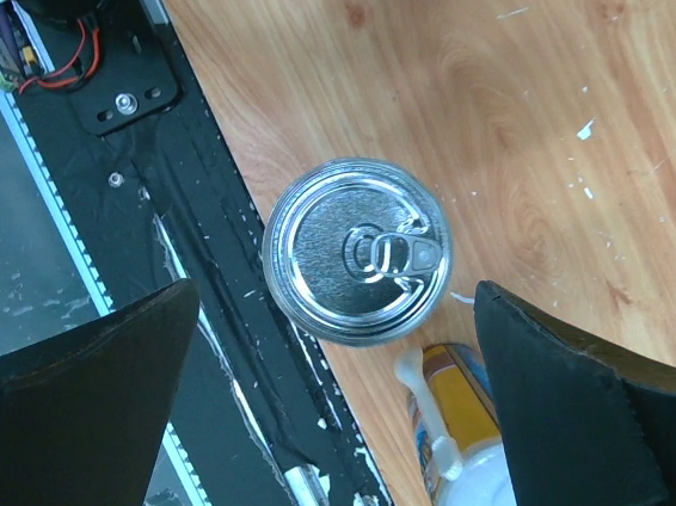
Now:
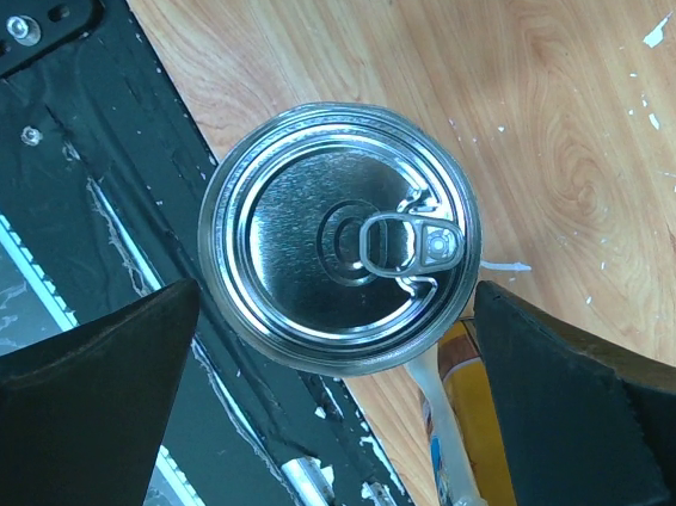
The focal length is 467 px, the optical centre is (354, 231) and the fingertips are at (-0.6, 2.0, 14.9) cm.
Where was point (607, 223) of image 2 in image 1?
[557, 270]
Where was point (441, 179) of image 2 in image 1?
[427, 211]
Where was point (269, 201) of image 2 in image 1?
[311, 220]
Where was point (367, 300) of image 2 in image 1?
[374, 293]
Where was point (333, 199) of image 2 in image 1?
[355, 222]
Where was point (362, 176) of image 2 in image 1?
[375, 206]
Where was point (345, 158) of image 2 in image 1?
[364, 194]
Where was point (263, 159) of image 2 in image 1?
[310, 192]
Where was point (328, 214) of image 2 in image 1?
[351, 232]
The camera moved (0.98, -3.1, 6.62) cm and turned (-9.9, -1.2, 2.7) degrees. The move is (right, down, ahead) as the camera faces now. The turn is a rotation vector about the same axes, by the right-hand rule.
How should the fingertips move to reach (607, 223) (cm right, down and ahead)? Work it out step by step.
In image 1: (557, 270)
Lens distortion: small
With the camera's turn undone = (557, 270) rotated by (9.9, 1.2, -2.7) degrees = (569, 179)
Shift in y = 179 - 223 = -44 px
Pixels from centre = 179 - 231 = -52 px
Depth = (focal length × move down - pixels from centre × move ahead) / shift = (467 × (-3.1) - (-52) × 6.62) / (-44) = (-1447.7 - (-344.24)) / (-44) = -1103.46 / (-44) = 25.1 cm
Right of the camera ≈ 13.7 cm
Down from the camera ≈ -0.4 cm
Offset = (right, down, depth) - fingertips = (13.7, -0.4, 25.1) - (-0.6, 2.0, 14.9) = (14.3, -2.4, 10.2) cm
Would the fingertips close on that exact spot? no
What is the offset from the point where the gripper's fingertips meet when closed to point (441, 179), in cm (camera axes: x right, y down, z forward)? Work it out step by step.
In image 1: (427, 211)
Lens distortion: small
With the camera's turn undone = (427, 211) rotated by (9.9, 1.2, -2.7) degrees = (436, 125)
Shift in y = 125 - 179 = -54 px
Pixels from centre = 125 - 231 = -106 px
Depth = (focal length × move down - pixels from centre × move ahead) / shift = (467 × (-3.1) - (-106) × 6.62) / (-54) = (-1447.7 - (-701.72)) / (-54) = -745.98 / (-54) = 13.8 cm
Right of the camera = (x - centre x) × depth / focal length = (441 - 354) × 13.8 / 467 = 2.6 cm
Down from the camera = (y - centre y) × depth / focal length = (179 - 231) × 13.8 / 467 = -1.5 cm
Offset = (right, down, depth) - fingertips = (2.6, -1.5, 13.8) - (-0.6, 2.0, 14.9) = (3.2, -3.5, -1.1) cm
Would the fingertips close on that exact spot? no
